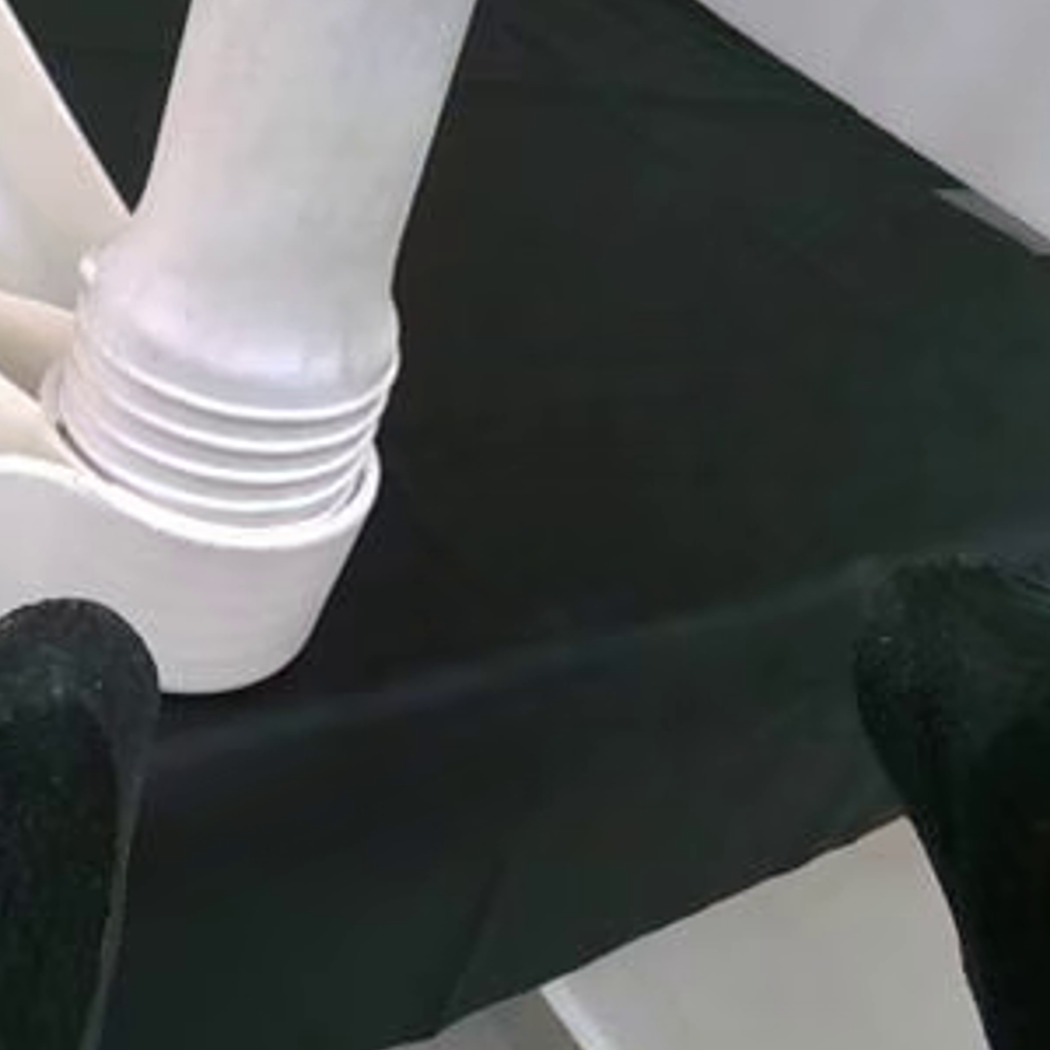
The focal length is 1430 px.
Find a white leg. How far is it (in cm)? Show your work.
Location: (225, 379)
Endpoints: (187, 32), (439, 106)
Apparent span = √((439 − 187)² + (106 − 32)²) = 263 px
True span ≈ 3.8 cm
Depth = focal length × true span / apparent span = 1430 × 3.8 / 263 = 20.7 cm
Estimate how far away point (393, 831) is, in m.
0.281
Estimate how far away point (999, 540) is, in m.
0.412
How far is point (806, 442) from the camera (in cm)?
41.6
